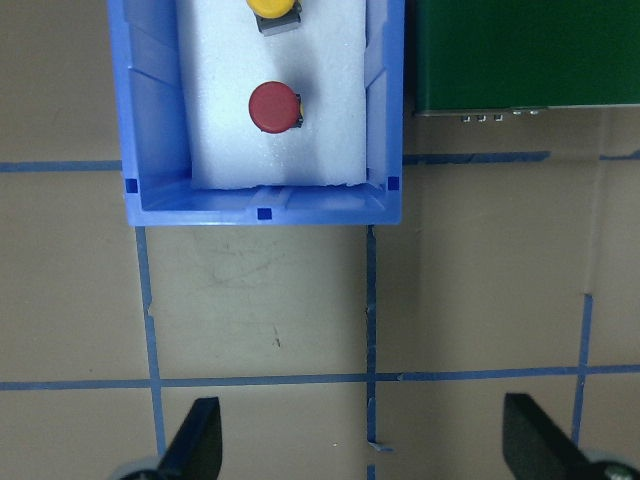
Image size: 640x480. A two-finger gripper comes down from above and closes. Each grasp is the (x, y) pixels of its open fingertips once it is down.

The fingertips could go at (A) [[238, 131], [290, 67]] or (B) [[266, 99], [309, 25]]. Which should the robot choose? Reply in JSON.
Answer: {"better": "A", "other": "finger_hits_object"}

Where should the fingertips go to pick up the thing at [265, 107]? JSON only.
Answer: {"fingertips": [[250, 136], [305, 83]]}

